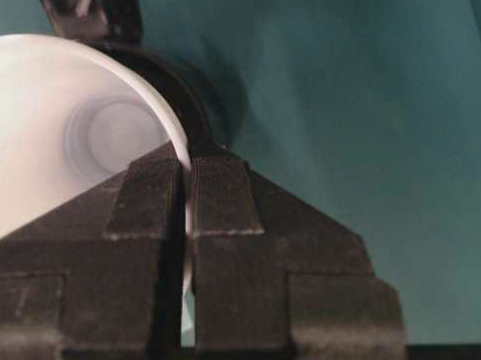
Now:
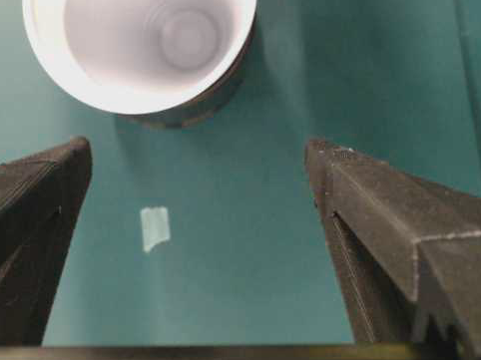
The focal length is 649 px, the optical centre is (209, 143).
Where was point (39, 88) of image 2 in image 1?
hidden
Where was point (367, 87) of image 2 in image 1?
[377, 126]
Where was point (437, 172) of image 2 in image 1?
[475, 209]
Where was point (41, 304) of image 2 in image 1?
on the gripper
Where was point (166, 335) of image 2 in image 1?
out of view
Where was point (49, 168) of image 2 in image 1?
on the gripper
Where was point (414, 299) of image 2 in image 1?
on the gripper
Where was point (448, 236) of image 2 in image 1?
on the gripper
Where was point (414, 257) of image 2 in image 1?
on the gripper
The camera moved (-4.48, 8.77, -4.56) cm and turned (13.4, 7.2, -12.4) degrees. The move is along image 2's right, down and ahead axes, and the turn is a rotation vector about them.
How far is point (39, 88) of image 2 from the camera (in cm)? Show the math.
In image 1: hidden, so can't triangulate
Estimated depth ≈ 29.5 cm
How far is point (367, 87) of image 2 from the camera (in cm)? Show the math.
In image 1: (377, 126)
Lens distortion: small
With the camera's turn undone = (377, 126) rotated by (-13.4, -7.2, 12.4) degrees = (279, 306)
Disparity in y = 306 − 87 = 219 px
Pixels from centre = 306 − 143 = 163 px
Depth = (focal length × move down − pixels from centre × move ahead) / disparity = (649 × 8.77 − 163 × (-4.56)) / 219 = (5691.73 − (-743.28)) / 219 = 6435.01 / 219 = 29.4 cm
